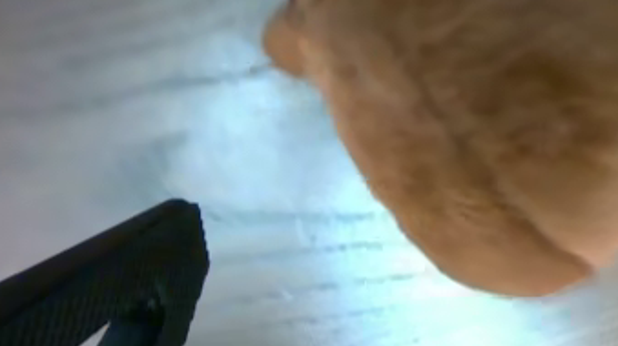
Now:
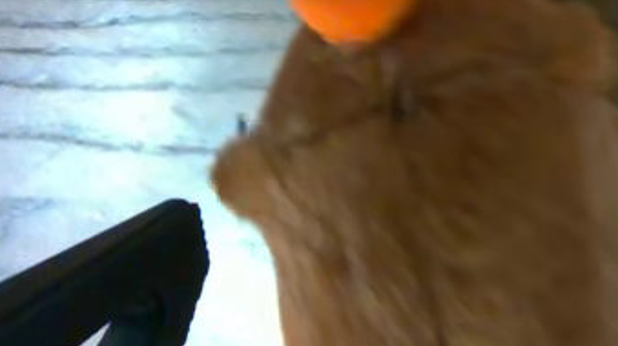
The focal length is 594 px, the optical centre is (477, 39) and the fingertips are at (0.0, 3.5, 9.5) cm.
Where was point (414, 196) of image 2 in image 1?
[387, 7]
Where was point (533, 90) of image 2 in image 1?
out of view
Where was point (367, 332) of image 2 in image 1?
[376, 104]
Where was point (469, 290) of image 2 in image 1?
[438, 56]
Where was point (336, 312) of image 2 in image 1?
[354, 100]
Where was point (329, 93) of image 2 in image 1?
out of view
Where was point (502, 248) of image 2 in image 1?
[455, 23]
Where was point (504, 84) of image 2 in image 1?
out of view
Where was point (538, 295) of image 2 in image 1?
[490, 48]
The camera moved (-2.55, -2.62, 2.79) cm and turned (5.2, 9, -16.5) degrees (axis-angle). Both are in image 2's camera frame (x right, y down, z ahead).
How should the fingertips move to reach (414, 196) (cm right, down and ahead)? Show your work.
Same point in image 1: (387, 7)
Lens distortion: small
Without the rotation = (387, 7) rotated by (-5.2, -9, 16.5) degrees = (296, 21)
Shift in y = 21 - 196 = -175 px
Pixels from centre = 21 - 39 = -18 px
Depth = (focal length * move down - pixels from centre * move ahead) / shift = (594 * (-2.62) - (-18) * 2.79) / (-175) = (-1556.28 - (-50.22)) / (-175) = -1506.06 / (-175) = 8.6 cm
Right of the camera = (x - centre x) * depth / focal length = (414 - 477) * 8.6 / 594 = -0.9 cm
Down from the camera = (y - centre y) * depth / focal length = (196 - 39) * 8.6 / 594 = 2.3 cm
From the fingertips = (right, down, depth) - fingertips = (-0.9, 2.3, 8.6) - (0.0, 3.5, 9.5) = (-0.9, -1.2, -0.9) cm
Between the fingers? maybe
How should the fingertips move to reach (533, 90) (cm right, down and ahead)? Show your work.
Same point in image 1: out of view, so can't triangulate
Depth ≈ 9.5 cm
Right of the camera = (x - centre x) * depth / focal length = (533 - 477) * 9.5 / 594 = 0.9 cm
Down from the camera = (y - centre y) * depth / focal length = (90 - 39) * 9.5 / 594 = 0.8 cm
From the fingertips = (right, down, depth) - fingertips = (0.9, 0.8, 9.5) - (0.0, 3.5, 9.5) = (0.9, -2.7, 0.0) cm
Between the fingers? no
